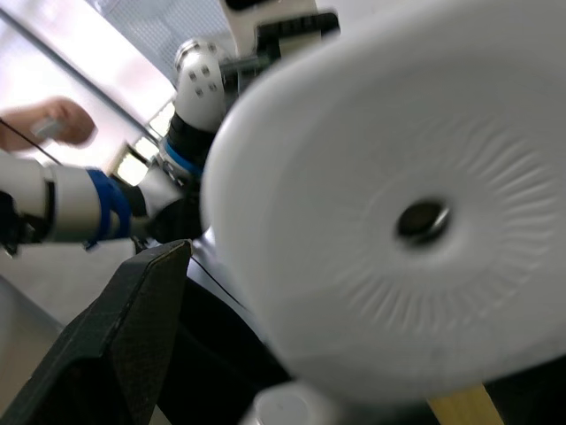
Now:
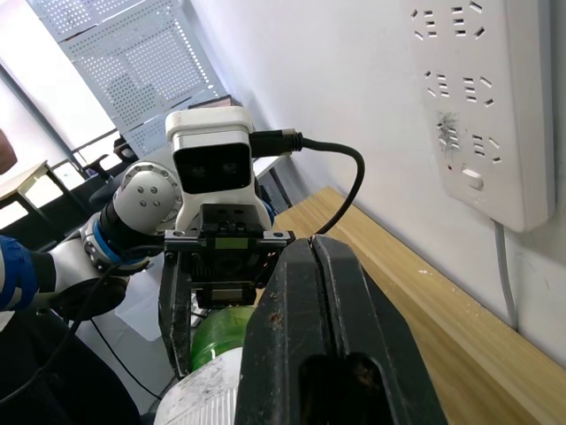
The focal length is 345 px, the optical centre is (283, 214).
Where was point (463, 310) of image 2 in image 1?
out of view
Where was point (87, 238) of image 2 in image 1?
[163, 158]
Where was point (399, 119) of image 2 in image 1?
out of view
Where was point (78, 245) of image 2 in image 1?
[158, 170]
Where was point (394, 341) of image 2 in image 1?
on the gripper
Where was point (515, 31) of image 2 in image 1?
out of view
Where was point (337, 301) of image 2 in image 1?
on the gripper
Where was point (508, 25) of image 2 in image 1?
out of view
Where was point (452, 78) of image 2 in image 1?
out of view
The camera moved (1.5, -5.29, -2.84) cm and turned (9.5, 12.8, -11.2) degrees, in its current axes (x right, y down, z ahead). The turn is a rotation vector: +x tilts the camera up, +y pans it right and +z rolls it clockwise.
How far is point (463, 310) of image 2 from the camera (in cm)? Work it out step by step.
Match in image 1: out of view, so can't triangulate
Estimated depth ≈ 44.0 cm
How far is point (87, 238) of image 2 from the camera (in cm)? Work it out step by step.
Match in image 1: (163, 158)
Lens distortion: small
With the camera's turn undone = (163, 158) rotated by (-9.5, -12.8, 11.2) degrees = (81, 181)
Parallax in y = 181 − 238 = -57 px
Pixels from centre = 181 − 214 = -33 px
Depth = (focal length × move down − pixels from centre × move ahead) / parallax = (345 × (-5.29) − (-33) × (-2.84)) / (-57) = (-1825.05 − 93.72) / (-57) = -1918.77 / (-57) = 33.7 cm
